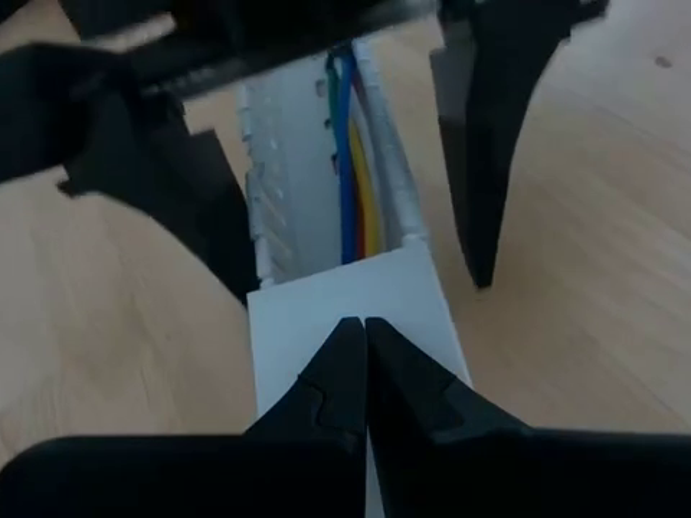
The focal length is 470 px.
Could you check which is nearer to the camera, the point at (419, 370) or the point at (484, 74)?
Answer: The point at (419, 370)
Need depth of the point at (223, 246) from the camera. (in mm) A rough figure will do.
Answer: 146 millimetres
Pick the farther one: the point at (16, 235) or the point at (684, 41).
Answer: The point at (16, 235)
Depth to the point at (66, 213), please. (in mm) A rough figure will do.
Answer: 247 millimetres
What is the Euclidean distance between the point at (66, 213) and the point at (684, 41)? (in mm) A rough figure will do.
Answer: 297 millimetres
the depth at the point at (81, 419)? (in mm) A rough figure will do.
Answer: 188 millimetres
